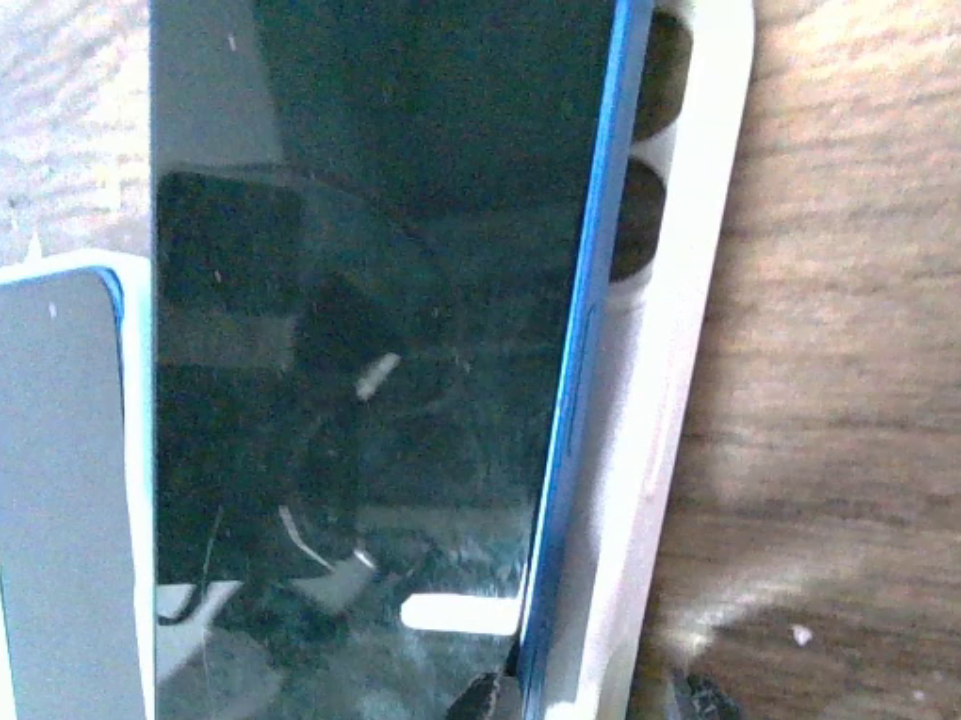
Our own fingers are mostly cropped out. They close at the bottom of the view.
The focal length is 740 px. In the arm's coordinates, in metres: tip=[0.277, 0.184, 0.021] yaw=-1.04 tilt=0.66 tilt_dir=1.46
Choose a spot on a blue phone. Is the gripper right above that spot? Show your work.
Blue phone: pixel (389, 178)
Going straight down, the gripper lands at: (592, 717)
Error right in the image ~ -0.020 m
Error up in the image ~ 0.069 m
Image right, in the arm's axes = (cos(yaw), sin(yaw)) = (cos(-1.04), sin(-1.04)) = (0.506, -0.862)
Image up, in the arm's axes = (-sin(yaw), cos(yaw)) = (0.862, 0.506)
Move = error right * image right + error up * image up = -0.020 * (0.506, -0.862) + 0.069 * (0.862, 0.506) = (0.049, 0.052) m
Target = tip + move = (0.277, 0.184) + (0.049, 0.052) = (0.326, 0.236) m
Distance to move = sqrt(0.049**2 + 0.052**2) = 0.071 m
Lined up (within 0.02 m)? 0.071 >= 0.02, so no
